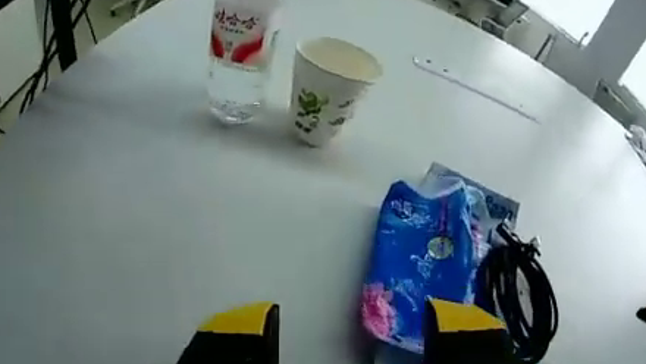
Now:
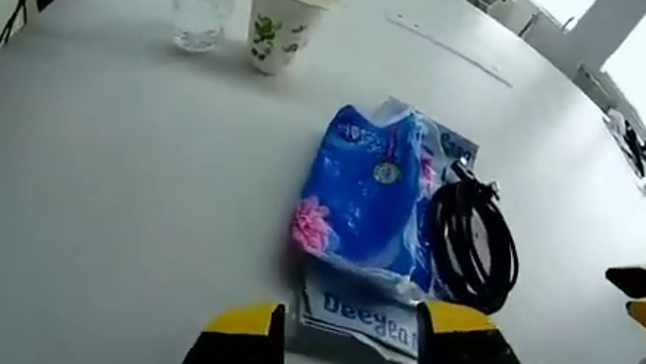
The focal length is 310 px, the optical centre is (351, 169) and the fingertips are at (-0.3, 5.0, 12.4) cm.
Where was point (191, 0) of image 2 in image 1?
[229, 73]
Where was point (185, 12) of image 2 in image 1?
[222, 83]
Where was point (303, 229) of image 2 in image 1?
[371, 317]
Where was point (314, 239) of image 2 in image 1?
[383, 326]
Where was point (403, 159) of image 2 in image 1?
[455, 234]
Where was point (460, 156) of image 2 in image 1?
[503, 216]
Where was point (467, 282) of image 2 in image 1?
[513, 338]
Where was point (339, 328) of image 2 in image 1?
out of view
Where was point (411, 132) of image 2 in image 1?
[463, 208]
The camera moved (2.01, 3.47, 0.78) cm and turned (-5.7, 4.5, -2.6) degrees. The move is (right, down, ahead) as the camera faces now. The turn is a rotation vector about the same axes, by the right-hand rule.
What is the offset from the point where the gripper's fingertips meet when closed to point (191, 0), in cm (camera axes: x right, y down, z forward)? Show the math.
Same point in image 1: (229, 73)
Lens distortion: too large to triangulate
Estimated depth ≈ 19.6 cm
Right of the camera ≈ -12.7 cm
Down from the camera ≈ -13.4 cm
Offset = (right, down, depth) - fingertips = (-12.7, -13.4, 19.6) - (-0.3, 5.0, 12.4) = (-12.4, -18.4, 7.2) cm
Between the fingers? no
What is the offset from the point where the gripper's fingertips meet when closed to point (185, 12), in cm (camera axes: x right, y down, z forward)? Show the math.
Same point in image 1: (222, 83)
Lens distortion: too large to triangulate
Estimated depth ≈ 20.4 cm
Right of the camera ≈ -13.6 cm
Down from the camera ≈ -12.8 cm
Offset = (right, down, depth) - fingertips = (-13.6, -12.8, 20.4) - (-0.3, 5.0, 12.4) = (-13.3, -17.8, 8.0) cm
Between the fingers? no
